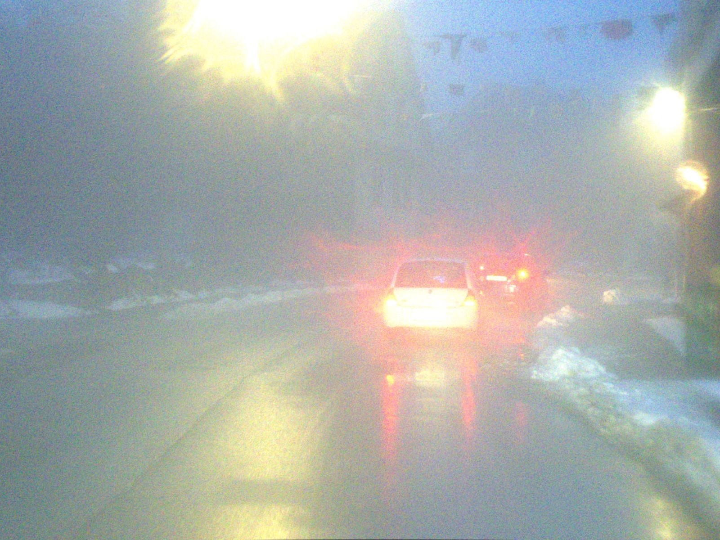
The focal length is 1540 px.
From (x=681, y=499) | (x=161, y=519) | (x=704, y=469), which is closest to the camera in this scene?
(x=161, y=519)

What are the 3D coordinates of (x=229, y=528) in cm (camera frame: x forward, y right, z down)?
(824, -70, 137)

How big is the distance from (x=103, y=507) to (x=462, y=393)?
15.9m

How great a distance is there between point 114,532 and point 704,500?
3.70 metres

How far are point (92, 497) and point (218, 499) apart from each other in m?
0.77

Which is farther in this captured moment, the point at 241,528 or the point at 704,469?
the point at 704,469

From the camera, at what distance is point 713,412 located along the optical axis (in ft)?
44.8

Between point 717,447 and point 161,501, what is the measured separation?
4.17m

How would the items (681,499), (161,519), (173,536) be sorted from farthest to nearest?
(681,499) > (161,519) > (173,536)

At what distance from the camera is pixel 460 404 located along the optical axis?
24.3 m

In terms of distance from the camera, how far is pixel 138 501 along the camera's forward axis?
29.9 ft

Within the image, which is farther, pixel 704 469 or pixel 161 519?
pixel 704 469

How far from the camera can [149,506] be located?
889cm

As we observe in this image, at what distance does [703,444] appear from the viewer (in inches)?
440

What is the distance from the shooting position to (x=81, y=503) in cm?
900

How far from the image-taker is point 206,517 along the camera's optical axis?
28.5 feet

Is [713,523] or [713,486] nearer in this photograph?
[713,523]

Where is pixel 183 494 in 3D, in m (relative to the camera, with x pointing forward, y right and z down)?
(9.42, -1.08, 1.36)

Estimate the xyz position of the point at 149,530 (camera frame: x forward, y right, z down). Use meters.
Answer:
(8.20, -1.12, 1.37)

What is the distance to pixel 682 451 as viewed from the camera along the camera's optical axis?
11302mm

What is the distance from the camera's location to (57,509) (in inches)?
351

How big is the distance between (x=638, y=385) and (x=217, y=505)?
8.61m

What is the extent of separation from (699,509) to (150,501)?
10.7 ft
